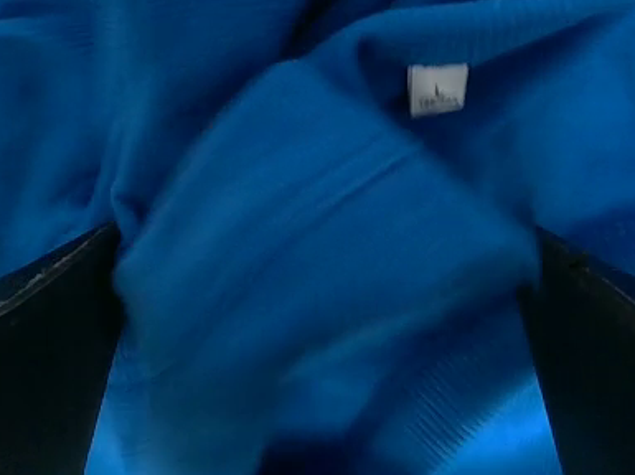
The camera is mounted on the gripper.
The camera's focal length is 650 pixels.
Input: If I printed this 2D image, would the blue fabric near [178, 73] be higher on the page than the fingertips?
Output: yes
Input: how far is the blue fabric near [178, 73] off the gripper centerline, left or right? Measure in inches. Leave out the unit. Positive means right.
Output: -1.0
